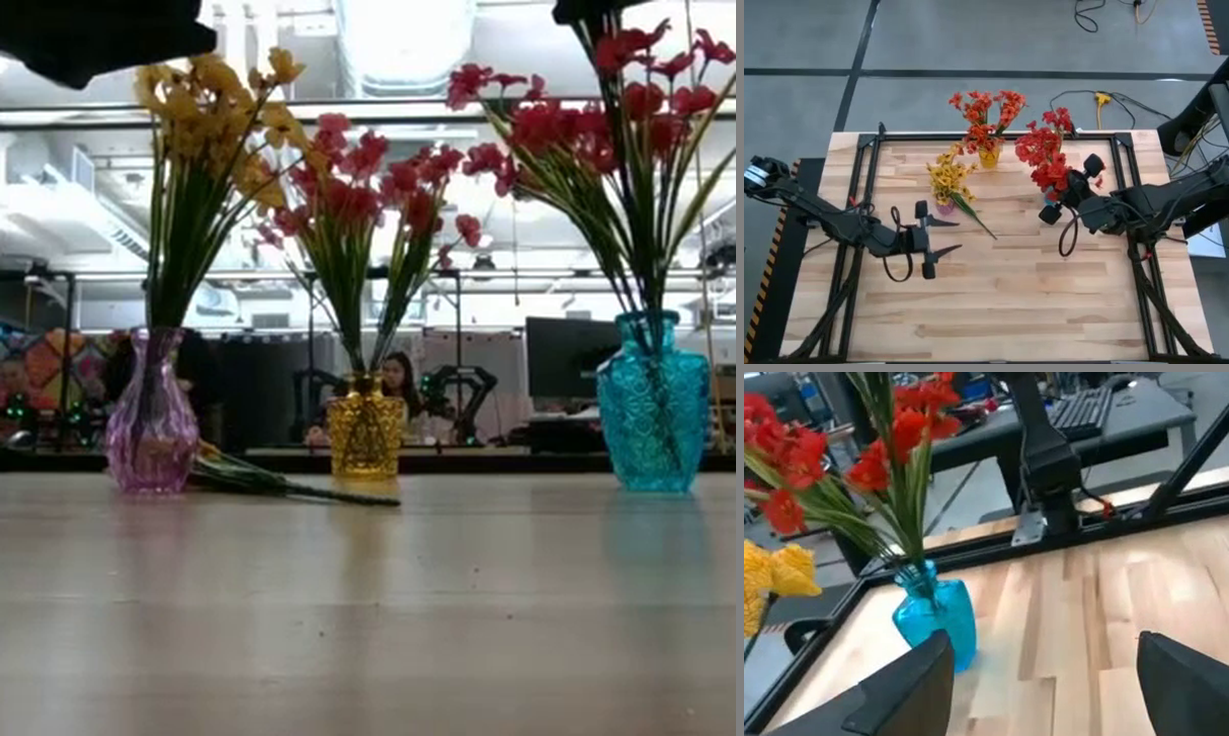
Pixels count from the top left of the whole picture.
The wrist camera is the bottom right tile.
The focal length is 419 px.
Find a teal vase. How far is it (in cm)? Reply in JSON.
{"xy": [934, 617], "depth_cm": 45.0}
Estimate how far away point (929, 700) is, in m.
0.08
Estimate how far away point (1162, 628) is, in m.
0.44
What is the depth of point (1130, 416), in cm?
98.9
